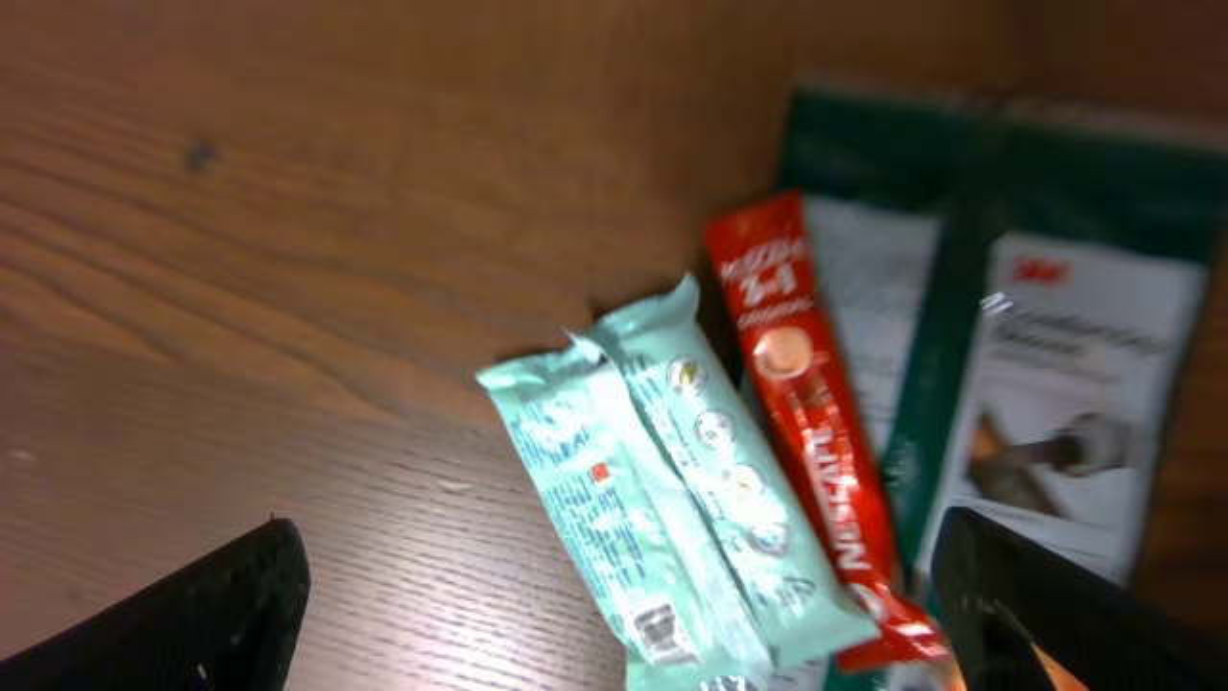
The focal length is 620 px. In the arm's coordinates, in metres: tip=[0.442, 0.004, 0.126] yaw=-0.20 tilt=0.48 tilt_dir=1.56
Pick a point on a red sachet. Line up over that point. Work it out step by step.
Red sachet: pixel (756, 238)
Where the gripper would land: (641, 465)
Error right in the picture ≈ 0.037 m
Error up in the picture ≈ 0.075 m
Picture right, in the arm's axes = (cos(yaw), sin(yaw)) = (cos(-0.20), sin(-0.20)) = (0.980, -0.199)
Picture up, in the arm's axes = (-sin(yaw), cos(yaw)) = (0.199, 0.980)
Move = error right * picture right + error up * picture up = 0.037 * (0.980, -0.199) + 0.075 * (0.199, 0.980) = (0.051, 0.066) m
Goal = tip + move = (0.442, 0.004) + (0.051, 0.066) = (0.493, 0.070) m
Distance to move = sqrt(0.051^2 + 0.066^2) = 0.083 m
Lined up already (within 0.02 m)? 0.083 >= 0.02, so no
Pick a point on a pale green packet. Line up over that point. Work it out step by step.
Pale green packet: pixel (812, 622)
Where the gripper would land: (641, 465)
Error right in the picture ≈ 0.053 m
Error up in the picture ≈ -0.046 m
Picture right, in the arm's axes = (cos(yaw), sin(yaw)) = (cos(-0.20), sin(-0.20)) = (0.980, -0.199)
Picture up, in the arm's axes = (-sin(yaw), cos(yaw)) = (0.199, 0.980)
Move = error right * picture right + error up * picture up = 0.053 * (0.980, -0.199) + (-0.046) * (0.199, 0.980) = (0.043, -0.056) m
Goal = tip + move = (0.442, 0.004) + (0.043, -0.056) = (0.485, -0.052) m
Distance to move = sqrt(0.043^2 + (-0.056)^2) = 0.071 m
Lined up already (within 0.02 m)? 0.071 >= 0.02, so no
